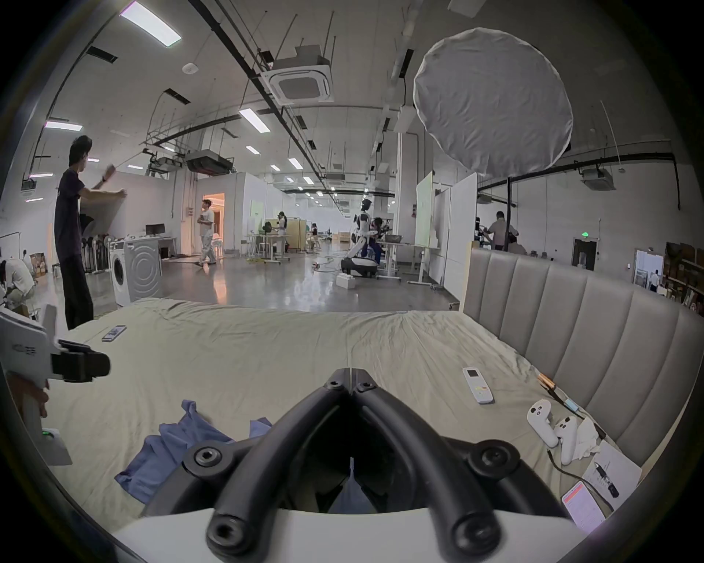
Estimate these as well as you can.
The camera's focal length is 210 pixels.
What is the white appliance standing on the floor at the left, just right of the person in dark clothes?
A washing machine
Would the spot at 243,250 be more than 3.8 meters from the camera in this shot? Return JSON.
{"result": true}
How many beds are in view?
There is one bed.
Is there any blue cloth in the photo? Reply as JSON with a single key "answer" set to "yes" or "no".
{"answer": "yes"}
